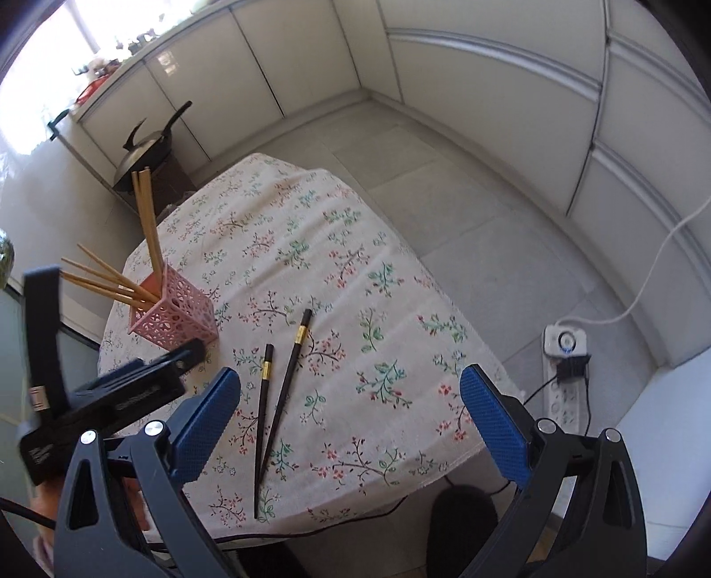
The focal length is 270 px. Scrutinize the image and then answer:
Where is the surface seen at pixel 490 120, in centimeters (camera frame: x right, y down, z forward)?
(34.9, -43.5, 51.9)

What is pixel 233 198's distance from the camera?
461 millimetres

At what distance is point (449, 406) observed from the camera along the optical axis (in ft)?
0.709

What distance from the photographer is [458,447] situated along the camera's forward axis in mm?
197

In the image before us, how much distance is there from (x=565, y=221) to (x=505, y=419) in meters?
0.663

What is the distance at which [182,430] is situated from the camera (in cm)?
6.5

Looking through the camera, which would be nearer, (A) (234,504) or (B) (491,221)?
(A) (234,504)

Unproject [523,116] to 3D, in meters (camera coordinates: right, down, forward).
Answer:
(0.372, -0.383, 0.410)

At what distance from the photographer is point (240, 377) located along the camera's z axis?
288 millimetres

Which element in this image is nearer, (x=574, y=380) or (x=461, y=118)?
(x=574, y=380)

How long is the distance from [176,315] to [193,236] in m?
0.240

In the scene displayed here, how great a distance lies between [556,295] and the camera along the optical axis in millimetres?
472

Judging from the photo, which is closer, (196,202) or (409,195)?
(196,202)

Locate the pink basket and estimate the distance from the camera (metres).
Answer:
(176,316), 0.268 metres

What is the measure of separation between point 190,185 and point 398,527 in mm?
1315

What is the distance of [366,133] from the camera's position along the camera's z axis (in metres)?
0.956

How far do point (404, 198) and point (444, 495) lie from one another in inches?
28.10

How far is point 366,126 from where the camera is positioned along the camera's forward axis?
984 mm
